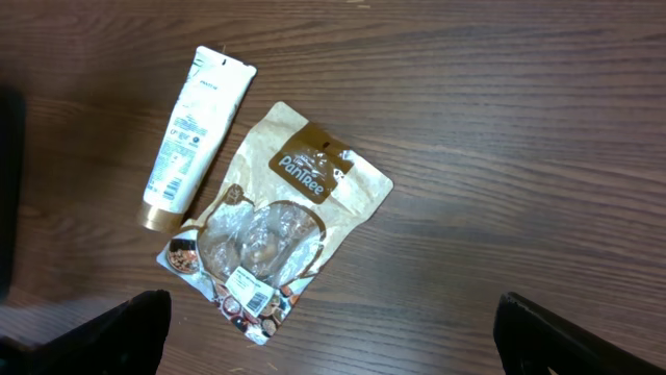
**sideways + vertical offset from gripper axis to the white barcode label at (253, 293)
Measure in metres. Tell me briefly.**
Move 0.084 metres left and 0.186 metres down.

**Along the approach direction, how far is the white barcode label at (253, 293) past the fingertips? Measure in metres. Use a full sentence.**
Moving straight along its axis, the tool tip reaches the level of the white barcode label at (253, 293) after 0.211 metres.

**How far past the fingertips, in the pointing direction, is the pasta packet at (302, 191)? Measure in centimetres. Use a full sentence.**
The axial distance from the jaws to the pasta packet at (302, 191) is 24.0 centimetres.

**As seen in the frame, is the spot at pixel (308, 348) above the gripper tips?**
No.

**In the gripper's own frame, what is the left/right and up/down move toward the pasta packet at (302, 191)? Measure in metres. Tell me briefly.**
Move 0.030 metres left and 0.077 metres down.

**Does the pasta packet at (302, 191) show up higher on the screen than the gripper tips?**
Yes.

